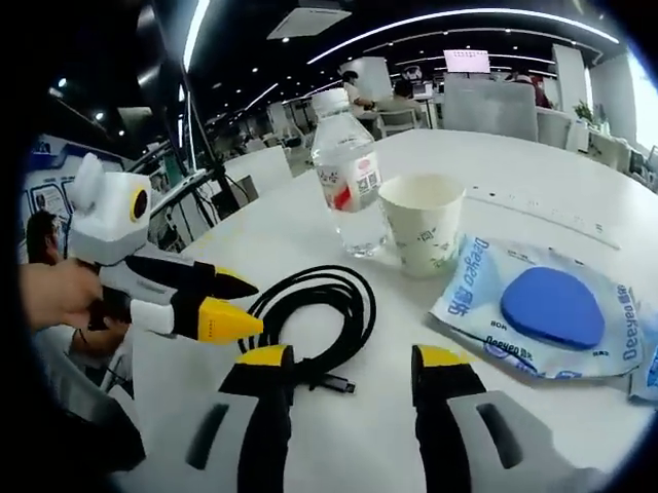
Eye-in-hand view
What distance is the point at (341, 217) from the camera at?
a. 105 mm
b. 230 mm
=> b. 230 mm
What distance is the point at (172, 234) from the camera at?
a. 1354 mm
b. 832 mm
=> a. 1354 mm
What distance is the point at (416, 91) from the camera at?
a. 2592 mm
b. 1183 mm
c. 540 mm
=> a. 2592 mm
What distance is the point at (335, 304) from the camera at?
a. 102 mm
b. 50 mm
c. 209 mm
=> c. 209 mm
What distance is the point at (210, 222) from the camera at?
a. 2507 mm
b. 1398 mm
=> b. 1398 mm
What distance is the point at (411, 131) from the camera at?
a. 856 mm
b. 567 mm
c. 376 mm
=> a. 856 mm
